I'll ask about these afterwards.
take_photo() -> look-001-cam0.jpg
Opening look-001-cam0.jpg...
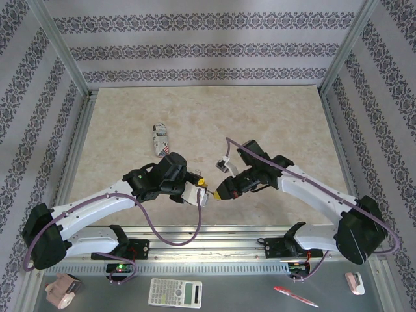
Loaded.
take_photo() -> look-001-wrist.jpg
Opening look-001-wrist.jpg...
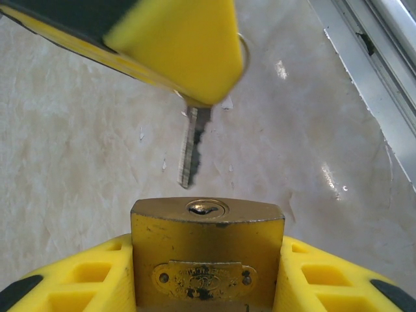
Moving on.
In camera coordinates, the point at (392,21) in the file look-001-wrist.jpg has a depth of 18.5 cm.
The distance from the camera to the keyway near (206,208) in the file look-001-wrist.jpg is 8.2 cm.
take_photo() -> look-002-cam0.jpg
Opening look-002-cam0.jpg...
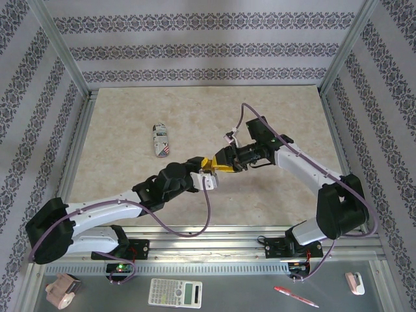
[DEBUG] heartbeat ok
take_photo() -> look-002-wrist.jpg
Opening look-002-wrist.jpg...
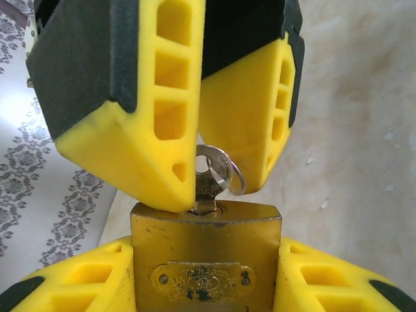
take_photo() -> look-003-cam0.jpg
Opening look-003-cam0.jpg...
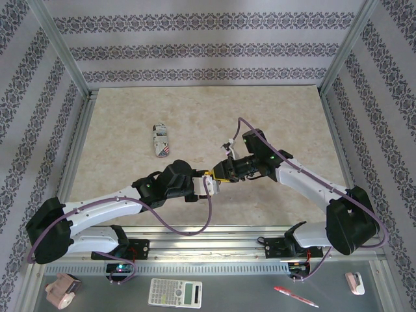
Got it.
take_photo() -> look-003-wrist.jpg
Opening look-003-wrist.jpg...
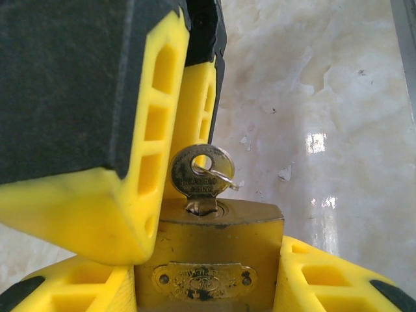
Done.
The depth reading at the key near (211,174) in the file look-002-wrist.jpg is 8.0 cm.
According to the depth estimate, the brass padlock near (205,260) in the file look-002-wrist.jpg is 7.3 cm from the camera.
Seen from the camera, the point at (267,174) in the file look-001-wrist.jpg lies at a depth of 22.4 cm.
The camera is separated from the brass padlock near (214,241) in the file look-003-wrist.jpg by 7.2 cm.
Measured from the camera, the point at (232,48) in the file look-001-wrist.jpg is 7.1 cm away.
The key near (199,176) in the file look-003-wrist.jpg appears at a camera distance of 8.1 cm.
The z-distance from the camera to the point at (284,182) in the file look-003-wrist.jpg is 23.4 cm.
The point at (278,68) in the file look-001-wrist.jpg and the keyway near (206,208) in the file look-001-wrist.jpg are 18.6 cm apart.
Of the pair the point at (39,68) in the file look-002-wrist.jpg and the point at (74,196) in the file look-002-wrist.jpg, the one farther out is the point at (74,196) in the file look-002-wrist.jpg.
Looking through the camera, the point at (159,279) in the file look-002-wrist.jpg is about 7.4 cm away.
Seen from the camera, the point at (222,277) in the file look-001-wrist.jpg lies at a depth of 6.5 cm.
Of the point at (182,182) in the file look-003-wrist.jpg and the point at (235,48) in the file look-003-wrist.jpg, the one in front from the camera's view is the point at (182,182) in the file look-003-wrist.jpg.
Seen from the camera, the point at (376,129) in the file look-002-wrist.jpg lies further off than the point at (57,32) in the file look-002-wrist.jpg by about 16.9 cm.
